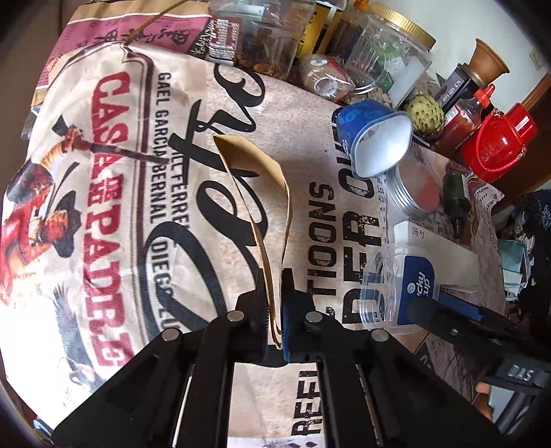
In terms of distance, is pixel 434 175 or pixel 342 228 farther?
pixel 434 175

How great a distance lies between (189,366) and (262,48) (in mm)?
211

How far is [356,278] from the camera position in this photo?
0.14 meters

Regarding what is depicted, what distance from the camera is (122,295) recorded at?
104 millimetres

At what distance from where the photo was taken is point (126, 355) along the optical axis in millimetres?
90

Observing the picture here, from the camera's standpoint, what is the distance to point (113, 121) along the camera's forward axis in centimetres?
12.7

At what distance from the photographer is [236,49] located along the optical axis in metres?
0.13

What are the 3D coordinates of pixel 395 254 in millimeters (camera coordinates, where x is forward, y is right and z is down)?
(149, 97, 26)

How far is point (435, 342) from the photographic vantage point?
0.13 meters

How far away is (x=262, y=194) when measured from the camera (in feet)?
0.51

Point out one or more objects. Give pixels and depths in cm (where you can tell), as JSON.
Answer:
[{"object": "worktop", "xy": [114, 179], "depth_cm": 13.0}, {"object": "plain white plastered wall", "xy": [482, 31]}]

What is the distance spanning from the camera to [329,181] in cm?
17.3

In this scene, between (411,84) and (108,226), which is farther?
(411,84)

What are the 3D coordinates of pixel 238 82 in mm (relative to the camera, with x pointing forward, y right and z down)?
(152, -32, -120)

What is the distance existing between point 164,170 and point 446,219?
0.999ft

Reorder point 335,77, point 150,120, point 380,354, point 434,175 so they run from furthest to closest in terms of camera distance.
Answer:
point 434,175
point 335,77
point 150,120
point 380,354

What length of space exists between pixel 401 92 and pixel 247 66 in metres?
0.21

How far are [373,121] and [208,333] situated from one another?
16.7 cm
